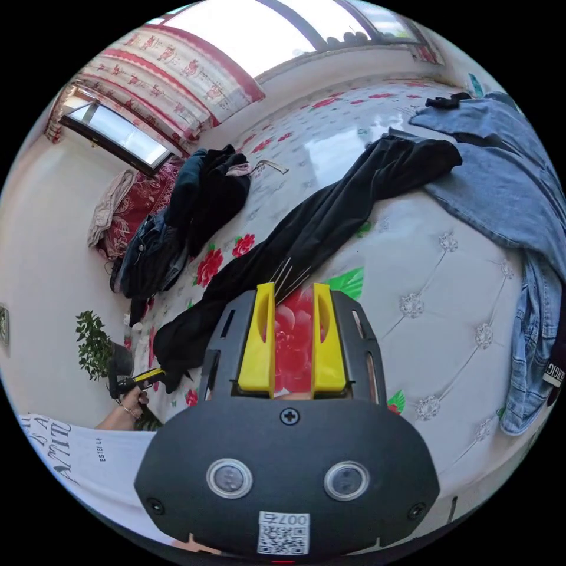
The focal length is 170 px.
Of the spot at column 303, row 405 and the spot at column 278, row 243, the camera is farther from the spot at column 278, row 243.
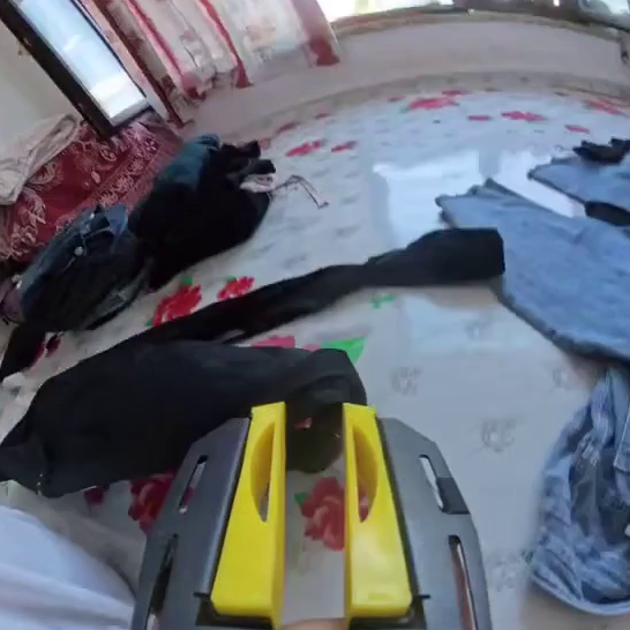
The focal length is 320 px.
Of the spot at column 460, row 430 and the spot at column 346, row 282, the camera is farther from the spot at column 346, row 282.
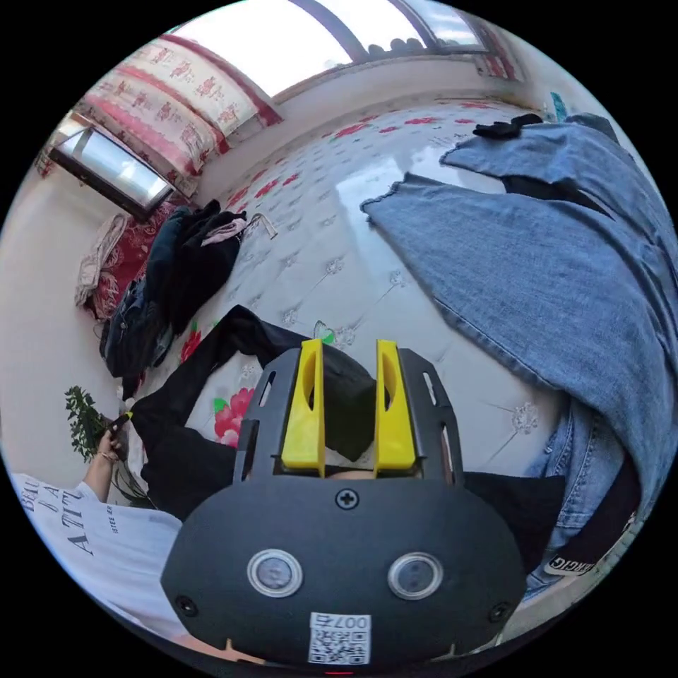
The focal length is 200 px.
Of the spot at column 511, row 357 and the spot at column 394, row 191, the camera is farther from the spot at column 394, row 191.
